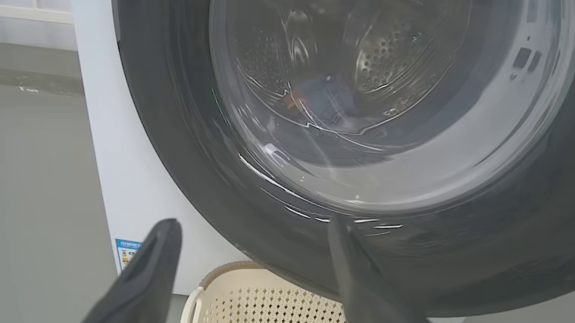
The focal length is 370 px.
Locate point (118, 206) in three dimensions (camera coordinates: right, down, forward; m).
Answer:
(-0.227, 0.062, 0.485)

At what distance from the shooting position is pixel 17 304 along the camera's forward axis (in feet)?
1.779

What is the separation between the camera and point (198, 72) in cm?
35.6

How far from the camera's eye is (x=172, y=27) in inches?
13.13

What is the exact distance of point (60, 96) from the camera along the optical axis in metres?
1.010

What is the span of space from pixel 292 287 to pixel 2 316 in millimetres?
440

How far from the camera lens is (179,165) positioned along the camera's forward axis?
384 millimetres

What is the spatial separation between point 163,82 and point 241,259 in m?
0.296

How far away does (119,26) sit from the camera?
326 millimetres

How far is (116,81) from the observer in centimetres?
37.1

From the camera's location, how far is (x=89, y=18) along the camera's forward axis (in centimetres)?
33.1

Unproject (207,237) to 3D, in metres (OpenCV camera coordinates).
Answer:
(-0.114, 0.109, 0.521)

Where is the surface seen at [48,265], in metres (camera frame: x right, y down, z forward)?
(-0.411, 0.181, 0.610)

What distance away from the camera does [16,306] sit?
1.765 ft

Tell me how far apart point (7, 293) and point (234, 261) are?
37.5cm
